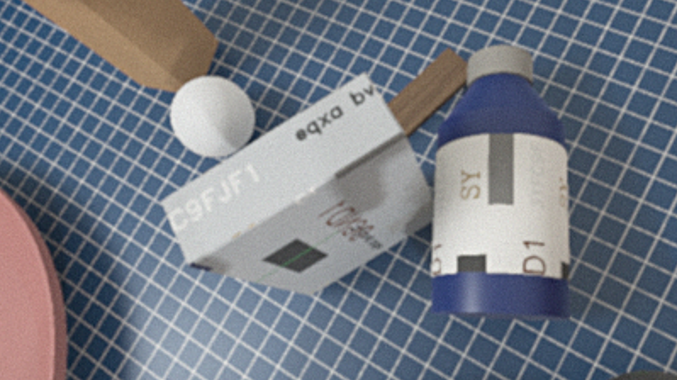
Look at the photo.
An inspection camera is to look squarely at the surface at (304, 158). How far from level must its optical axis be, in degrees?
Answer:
90°
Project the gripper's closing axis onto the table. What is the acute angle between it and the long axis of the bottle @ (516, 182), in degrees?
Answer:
87°
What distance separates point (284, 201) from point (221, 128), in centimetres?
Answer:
12 cm
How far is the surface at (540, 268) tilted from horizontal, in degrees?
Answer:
32°
